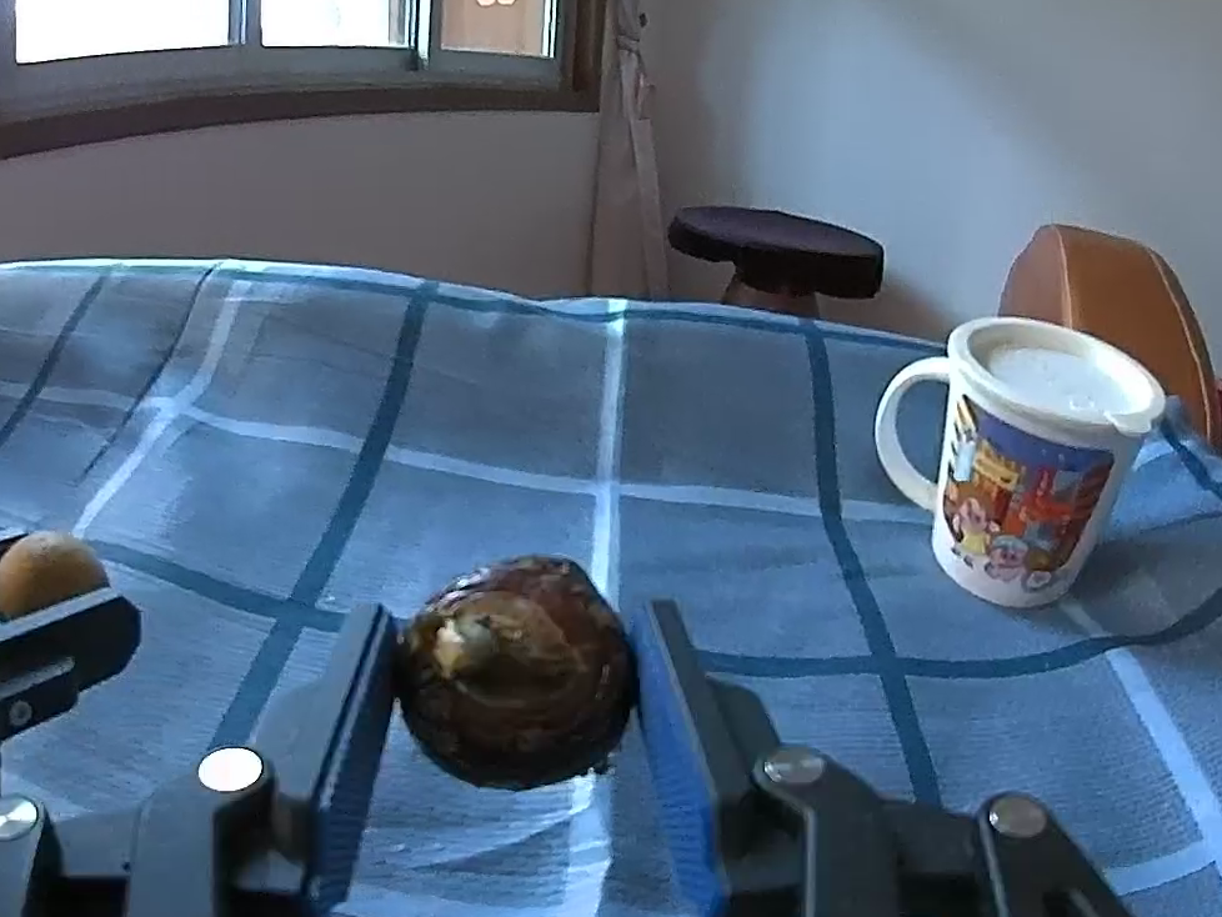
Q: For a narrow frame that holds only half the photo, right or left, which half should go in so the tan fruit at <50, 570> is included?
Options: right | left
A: left
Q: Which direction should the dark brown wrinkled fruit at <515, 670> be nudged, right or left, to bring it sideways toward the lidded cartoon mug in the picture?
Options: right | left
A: right
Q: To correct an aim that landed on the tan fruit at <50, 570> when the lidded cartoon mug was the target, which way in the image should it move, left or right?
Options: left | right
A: right
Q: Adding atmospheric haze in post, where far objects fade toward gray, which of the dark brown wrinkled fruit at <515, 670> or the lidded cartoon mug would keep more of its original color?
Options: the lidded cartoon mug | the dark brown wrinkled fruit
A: the dark brown wrinkled fruit
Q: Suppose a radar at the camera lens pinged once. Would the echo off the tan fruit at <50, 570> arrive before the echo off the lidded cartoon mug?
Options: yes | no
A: yes
